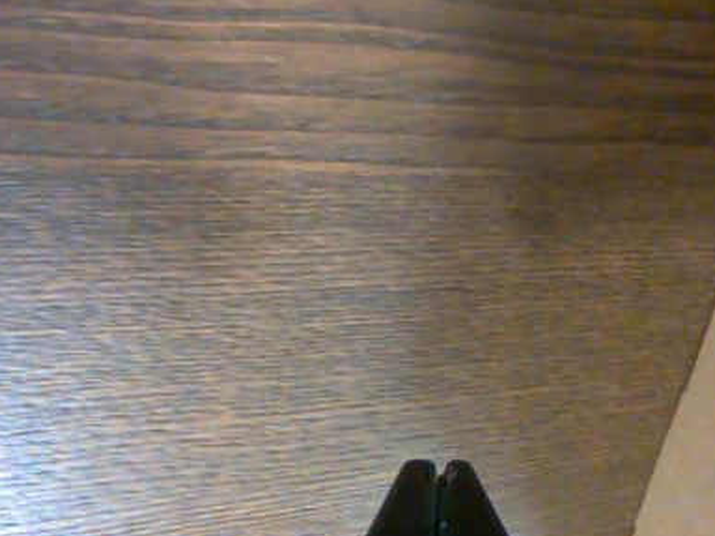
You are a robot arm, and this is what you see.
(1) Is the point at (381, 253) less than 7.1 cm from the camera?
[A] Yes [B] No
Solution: [B]
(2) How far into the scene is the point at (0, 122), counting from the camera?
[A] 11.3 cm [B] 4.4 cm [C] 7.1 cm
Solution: [A]
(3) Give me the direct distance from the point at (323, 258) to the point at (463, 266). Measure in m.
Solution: 0.030 m
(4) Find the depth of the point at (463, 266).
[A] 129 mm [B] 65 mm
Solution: [A]
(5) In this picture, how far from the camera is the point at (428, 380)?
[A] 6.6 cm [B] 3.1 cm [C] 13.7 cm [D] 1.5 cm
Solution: [C]
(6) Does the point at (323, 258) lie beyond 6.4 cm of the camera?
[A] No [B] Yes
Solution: [B]
